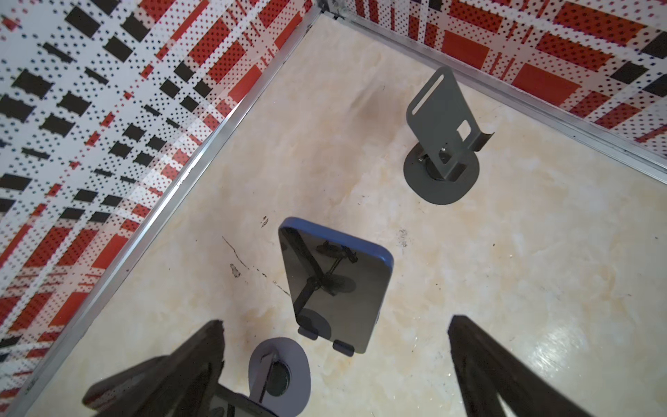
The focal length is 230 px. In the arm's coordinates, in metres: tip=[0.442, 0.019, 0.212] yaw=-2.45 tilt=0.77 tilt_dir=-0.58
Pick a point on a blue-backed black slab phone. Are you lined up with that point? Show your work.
Blue-backed black slab phone: pixel (339, 268)
Where the gripper would land if lowered straight down: (363, 309)
Error right in the picture ≈ -0.009 m
Error up in the picture ≈ 0.025 m
Picture right, in the arm's axes = (cos(yaw), sin(yaw)) = (cos(-2.45), sin(-2.45)) = (-0.770, -0.638)
Picture up, in the arm's axes = (-sin(yaw), cos(yaw)) = (0.638, -0.770)
Move = error right × picture right + error up × picture up = -0.009 × (-0.770, -0.638) + 0.025 × (0.638, -0.770) = (0.023, -0.014) m
Target = tip + move = (0.442, 0.019) + (0.023, -0.014) = (0.465, 0.005) m
Length of the move = √(0.023² + (-0.014)²) = 0.027 m
Lined up (within 0.02 m)? 0.027 ≥ 0.02, so no
